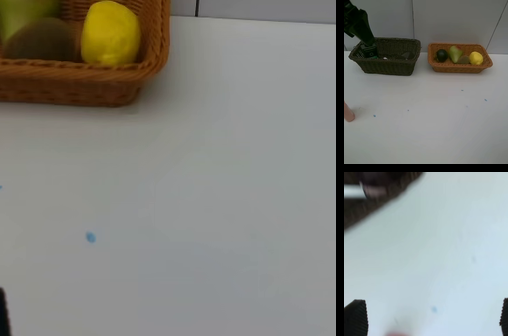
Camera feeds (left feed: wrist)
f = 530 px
(1) The orange-tan basket near x=47, y=83, relative to the gripper: left side or right side?
Solution: left
